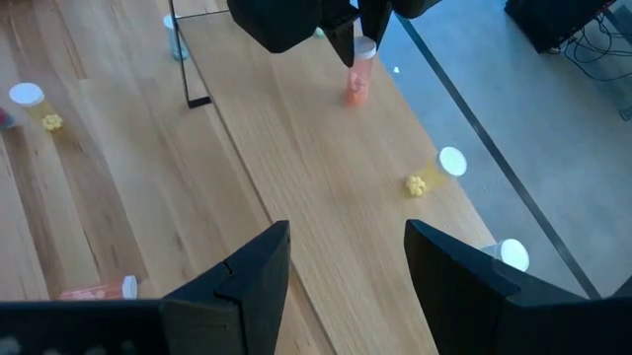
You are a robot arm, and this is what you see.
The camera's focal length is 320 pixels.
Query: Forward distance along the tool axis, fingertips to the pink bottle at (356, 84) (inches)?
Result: 9.3 in
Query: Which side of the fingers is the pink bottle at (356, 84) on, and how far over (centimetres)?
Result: 2.4 cm right
